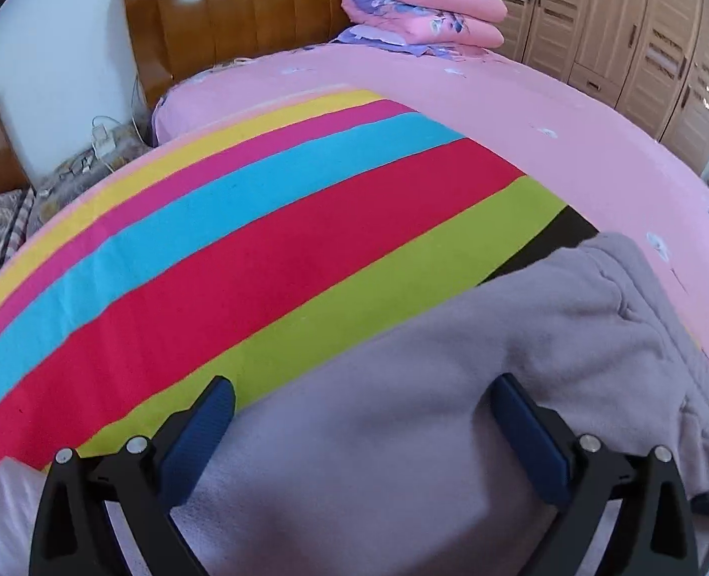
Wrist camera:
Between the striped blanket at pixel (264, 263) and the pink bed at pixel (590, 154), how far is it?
Approx. 696 millimetres
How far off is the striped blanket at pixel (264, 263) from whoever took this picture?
Approx. 156 millimetres
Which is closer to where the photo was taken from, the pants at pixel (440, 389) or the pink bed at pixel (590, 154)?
The pants
